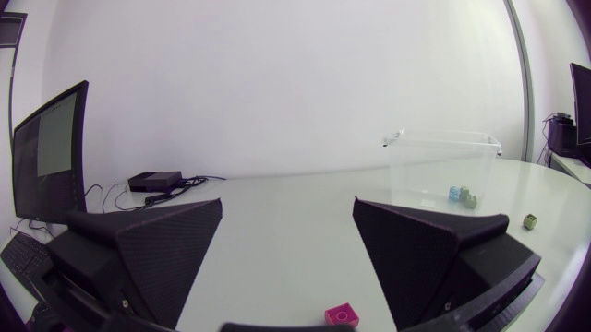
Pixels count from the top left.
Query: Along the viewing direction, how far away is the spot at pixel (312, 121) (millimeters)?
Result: The spot at pixel (312, 121) sits about 780 mm away.
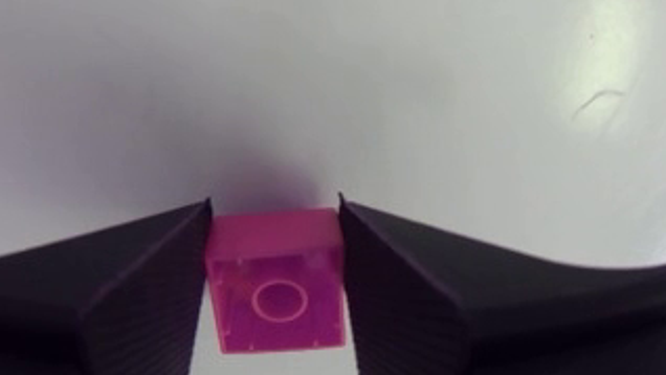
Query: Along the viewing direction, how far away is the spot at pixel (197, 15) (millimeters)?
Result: The spot at pixel (197, 15) sits about 102 mm away.
